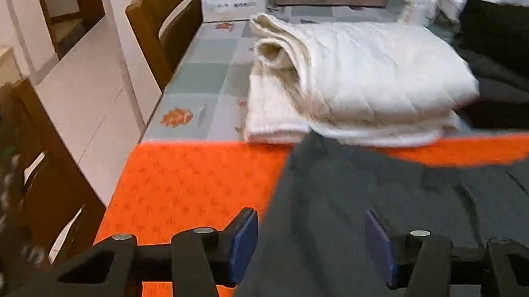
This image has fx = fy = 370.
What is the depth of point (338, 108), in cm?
41.3
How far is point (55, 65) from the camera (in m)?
2.368
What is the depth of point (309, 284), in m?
0.288
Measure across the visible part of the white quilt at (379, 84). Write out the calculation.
Physical size: about 28.5 cm
Opposite edges: (250, 77), (477, 91)
Size in the image = sqrt((477 - 250)^2 + (91 - 77)^2) = 227 px
